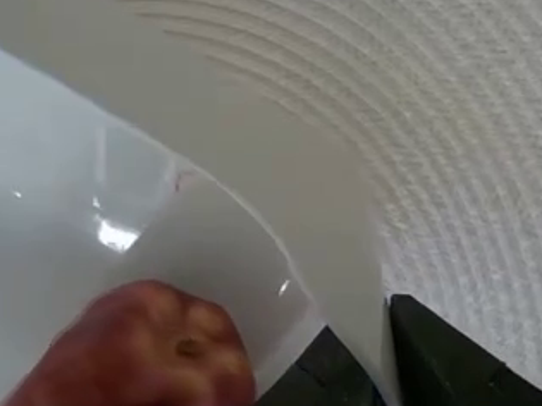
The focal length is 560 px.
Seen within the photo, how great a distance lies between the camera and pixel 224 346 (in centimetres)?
13.7

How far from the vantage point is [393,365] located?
89 mm

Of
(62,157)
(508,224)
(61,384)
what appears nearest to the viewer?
(61,384)

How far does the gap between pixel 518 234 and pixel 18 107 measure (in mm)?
155

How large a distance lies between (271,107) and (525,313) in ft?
0.331

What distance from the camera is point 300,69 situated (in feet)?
0.575

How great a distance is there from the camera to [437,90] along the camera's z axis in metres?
0.162

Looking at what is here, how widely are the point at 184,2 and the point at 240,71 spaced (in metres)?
0.029

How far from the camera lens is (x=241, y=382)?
0.440 feet

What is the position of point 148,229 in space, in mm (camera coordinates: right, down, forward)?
(-38, 9, 180)

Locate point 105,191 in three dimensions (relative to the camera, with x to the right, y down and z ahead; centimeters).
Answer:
(-5.1, -0.3, 18.1)

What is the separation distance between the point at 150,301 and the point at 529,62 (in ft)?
0.399

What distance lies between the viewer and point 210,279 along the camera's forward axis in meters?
0.175

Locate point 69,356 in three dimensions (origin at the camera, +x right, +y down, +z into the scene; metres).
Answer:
(-0.045, 0.035, 0.129)

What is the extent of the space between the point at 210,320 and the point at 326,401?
0.080m

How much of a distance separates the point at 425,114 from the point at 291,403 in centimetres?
12.0

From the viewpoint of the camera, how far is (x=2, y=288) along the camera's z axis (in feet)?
0.675

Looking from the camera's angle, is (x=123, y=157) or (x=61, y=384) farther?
(x=123, y=157)

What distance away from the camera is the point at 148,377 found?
125 millimetres

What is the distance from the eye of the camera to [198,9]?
0.184 meters

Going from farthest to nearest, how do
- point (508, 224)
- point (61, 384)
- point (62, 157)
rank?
point (62, 157) > point (508, 224) > point (61, 384)

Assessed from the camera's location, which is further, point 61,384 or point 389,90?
point 389,90
